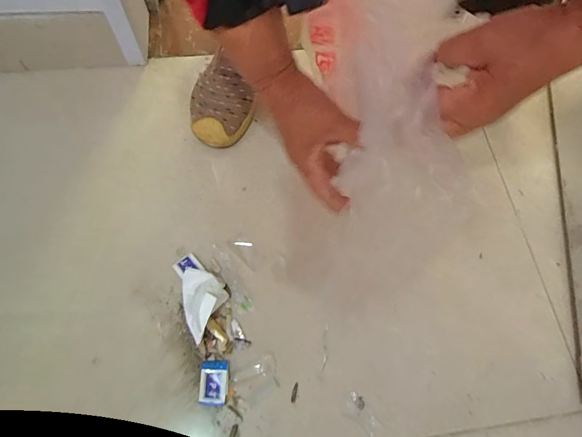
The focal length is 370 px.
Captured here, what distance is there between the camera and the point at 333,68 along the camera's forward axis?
411mm

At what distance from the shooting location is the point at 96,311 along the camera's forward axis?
46.1 cm

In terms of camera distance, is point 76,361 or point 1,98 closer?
point 76,361

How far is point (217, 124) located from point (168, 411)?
375 mm

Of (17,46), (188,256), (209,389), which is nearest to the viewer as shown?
(209,389)

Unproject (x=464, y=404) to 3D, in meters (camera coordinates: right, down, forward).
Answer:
(0.209, 0.224, 0.442)

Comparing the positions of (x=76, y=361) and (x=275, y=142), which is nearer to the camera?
(x=76, y=361)

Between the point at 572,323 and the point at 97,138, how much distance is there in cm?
70.7

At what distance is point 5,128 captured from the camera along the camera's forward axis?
563 millimetres

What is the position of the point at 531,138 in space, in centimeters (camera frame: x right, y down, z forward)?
(37.9, -12.6, 58.0)

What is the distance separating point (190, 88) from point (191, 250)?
0.267 m

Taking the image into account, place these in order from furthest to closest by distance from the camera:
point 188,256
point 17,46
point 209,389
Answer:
1. point 17,46
2. point 188,256
3. point 209,389

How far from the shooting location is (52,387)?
430mm

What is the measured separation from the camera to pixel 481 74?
271 mm

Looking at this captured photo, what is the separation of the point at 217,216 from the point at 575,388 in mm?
499

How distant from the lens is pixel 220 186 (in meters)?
0.523

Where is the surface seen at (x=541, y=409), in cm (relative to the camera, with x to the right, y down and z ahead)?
(30.2, 23.2, 44.5)

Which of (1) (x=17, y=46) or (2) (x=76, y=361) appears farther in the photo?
(1) (x=17, y=46)

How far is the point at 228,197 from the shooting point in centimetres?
51.9

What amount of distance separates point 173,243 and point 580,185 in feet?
1.862

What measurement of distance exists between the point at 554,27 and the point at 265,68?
0.210m

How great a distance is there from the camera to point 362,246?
50.6 centimetres

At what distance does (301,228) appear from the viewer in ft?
1.670
